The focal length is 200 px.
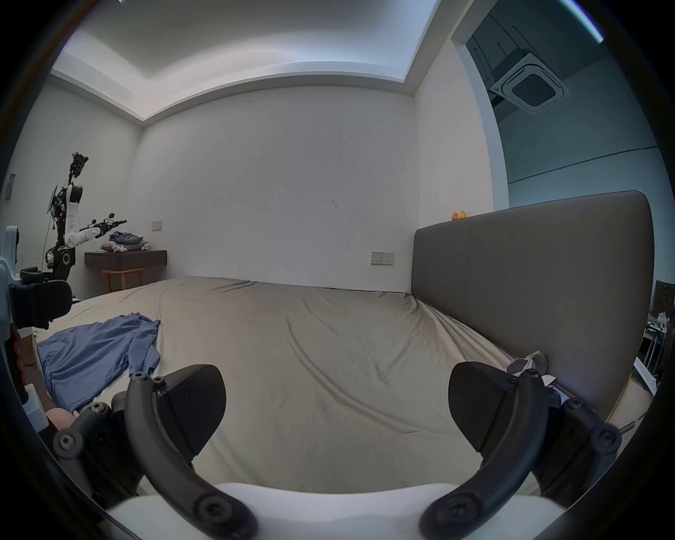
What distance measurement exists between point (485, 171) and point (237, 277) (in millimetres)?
1789

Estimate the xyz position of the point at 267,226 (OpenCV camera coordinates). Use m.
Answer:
(-0.542, -0.338, 1.467)

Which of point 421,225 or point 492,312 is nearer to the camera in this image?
point 492,312

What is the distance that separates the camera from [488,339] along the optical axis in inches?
22.76

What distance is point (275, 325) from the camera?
28.97 inches

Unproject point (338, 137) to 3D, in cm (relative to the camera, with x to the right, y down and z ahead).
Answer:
(0.8, -108.7, 139.9)

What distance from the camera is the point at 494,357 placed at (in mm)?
469

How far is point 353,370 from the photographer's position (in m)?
0.475

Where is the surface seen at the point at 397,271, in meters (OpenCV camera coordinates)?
(0.471, 0.009, 1.512)

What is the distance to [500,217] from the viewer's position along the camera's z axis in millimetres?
551

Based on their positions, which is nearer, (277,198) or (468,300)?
(468,300)

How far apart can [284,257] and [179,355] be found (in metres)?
1.141

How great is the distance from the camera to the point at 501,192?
2.114ft

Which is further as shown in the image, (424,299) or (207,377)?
(424,299)

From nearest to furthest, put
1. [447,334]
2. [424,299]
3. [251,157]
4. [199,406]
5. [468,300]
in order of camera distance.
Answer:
[199,406] < [447,334] < [468,300] < [424,299] < [251,157]

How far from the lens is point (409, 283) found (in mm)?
1520

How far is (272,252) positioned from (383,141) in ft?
4.214

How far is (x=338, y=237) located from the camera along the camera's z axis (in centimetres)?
148.6

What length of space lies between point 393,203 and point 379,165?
0.332 meters

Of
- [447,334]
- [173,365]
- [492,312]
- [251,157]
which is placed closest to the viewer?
[173,365]

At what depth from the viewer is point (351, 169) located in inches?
56.36

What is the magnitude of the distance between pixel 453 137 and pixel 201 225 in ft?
6.547

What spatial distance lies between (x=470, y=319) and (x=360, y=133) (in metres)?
1.554
